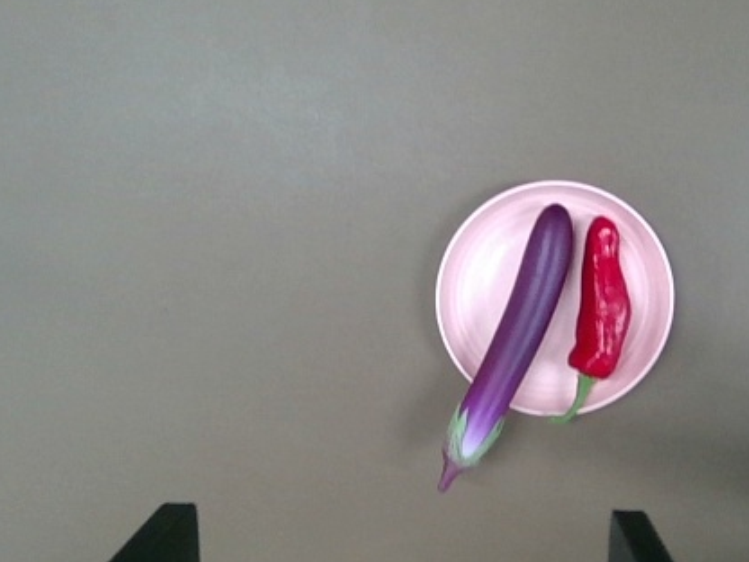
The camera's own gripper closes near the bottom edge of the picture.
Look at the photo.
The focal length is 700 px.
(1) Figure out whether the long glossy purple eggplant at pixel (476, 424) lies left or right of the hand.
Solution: Right, I think.
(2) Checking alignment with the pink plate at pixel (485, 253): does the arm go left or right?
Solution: Right!
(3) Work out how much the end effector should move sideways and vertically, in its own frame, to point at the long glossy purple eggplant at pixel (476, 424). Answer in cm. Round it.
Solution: It's 3 cm to the right and 8 cm down.
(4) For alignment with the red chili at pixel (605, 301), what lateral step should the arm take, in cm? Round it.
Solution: Just about 14 cm to the right.
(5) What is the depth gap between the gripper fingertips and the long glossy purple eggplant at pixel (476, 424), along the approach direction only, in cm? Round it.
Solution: Approx. 38 cm.
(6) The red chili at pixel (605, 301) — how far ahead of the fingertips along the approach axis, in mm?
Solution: 402 mm or so.
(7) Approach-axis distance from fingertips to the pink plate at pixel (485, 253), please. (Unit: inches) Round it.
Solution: 17 in ahead.
